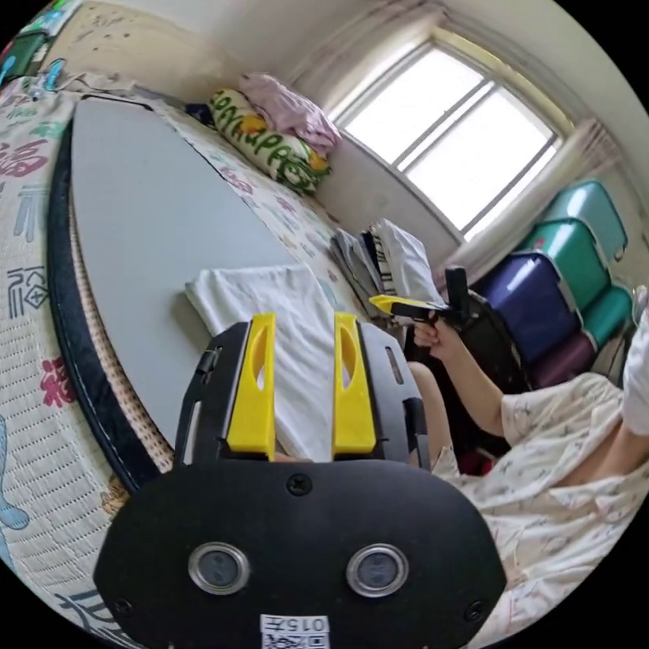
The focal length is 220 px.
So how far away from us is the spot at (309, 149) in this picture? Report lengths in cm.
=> 140.6
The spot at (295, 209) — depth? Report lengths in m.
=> 1.197
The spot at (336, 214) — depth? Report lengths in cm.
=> 187.0
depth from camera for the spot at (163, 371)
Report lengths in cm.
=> 22.5
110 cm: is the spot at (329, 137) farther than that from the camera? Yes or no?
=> Yes
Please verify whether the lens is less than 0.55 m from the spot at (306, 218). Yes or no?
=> No
